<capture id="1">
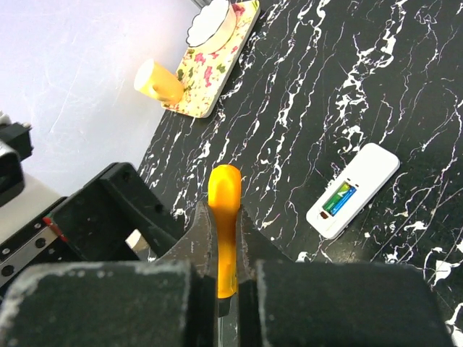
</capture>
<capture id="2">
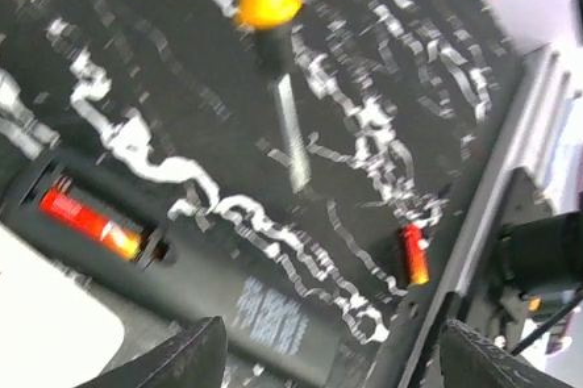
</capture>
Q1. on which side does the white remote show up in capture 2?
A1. left

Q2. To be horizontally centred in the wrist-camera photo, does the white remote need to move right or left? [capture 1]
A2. left

